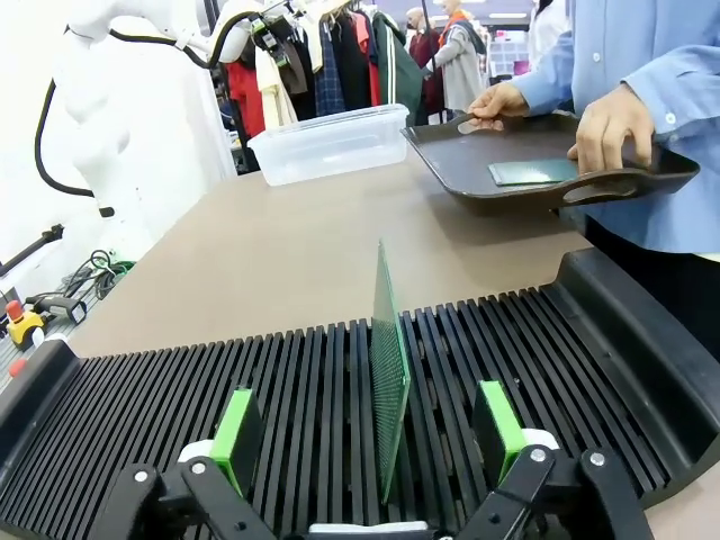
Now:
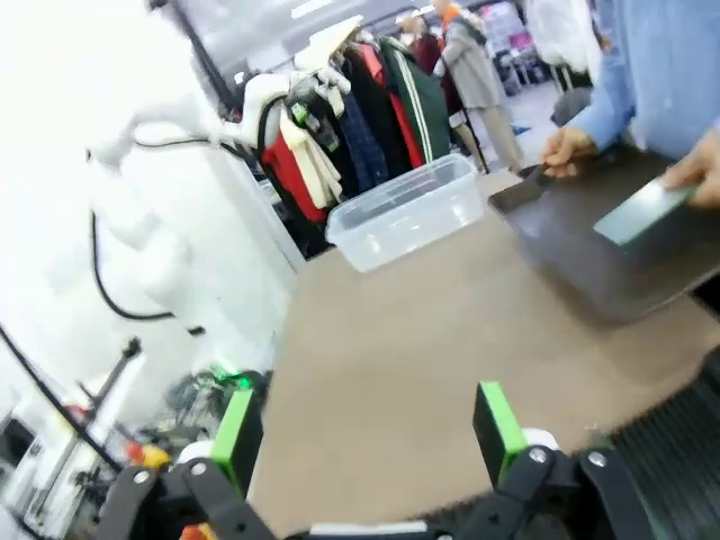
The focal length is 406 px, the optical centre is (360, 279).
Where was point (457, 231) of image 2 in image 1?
[375, 167]
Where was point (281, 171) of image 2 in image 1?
[246, 109]
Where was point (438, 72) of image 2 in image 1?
[430, 67]
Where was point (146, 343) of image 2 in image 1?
[67, 229]
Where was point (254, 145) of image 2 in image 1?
[211, 52]
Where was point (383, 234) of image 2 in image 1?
[300, 150]
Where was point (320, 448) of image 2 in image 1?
[156, 299]
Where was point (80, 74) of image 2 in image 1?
out of view
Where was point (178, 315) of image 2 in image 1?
[96, 195]
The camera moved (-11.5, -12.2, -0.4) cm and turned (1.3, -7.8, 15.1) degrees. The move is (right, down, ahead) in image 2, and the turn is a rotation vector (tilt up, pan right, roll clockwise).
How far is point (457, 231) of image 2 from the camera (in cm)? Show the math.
Same point in image 1: (375, 167)
Lens distortion: small
Without the rotation = (375, 167) rotated by (-1.3, 7.8, -15.1) degrees = (401, 168)
Shift in y = 168 - 231 = -63 px
Pixels from centre = 168 - 279 = -111 px
Depth = (focal length * move down - pixels from centre * move ahead) / shift = (406 * (-12.2) - (-111) * (-0.4)) / (-63) = (-4953.2 - 44.4) / (-63) = -4997.6 / (-63) = 79.3 cm
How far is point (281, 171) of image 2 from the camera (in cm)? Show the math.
Same point in image 1: (246, 109)
Lens distortion: too large to triangulate
Depth: about 208.6 cm
